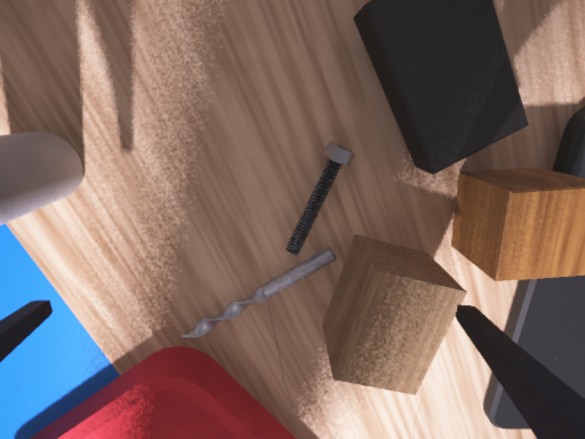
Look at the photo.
Relative to the camera, the block at column 389, row 316 sits at a depth of 11.1 centimeters.
The bolt at column 319, row 194 lies at roughly 12.1 centimeters from the camera.
Looking through the camera, pixel column 570, row 47 is about 11.5 centimeters away.
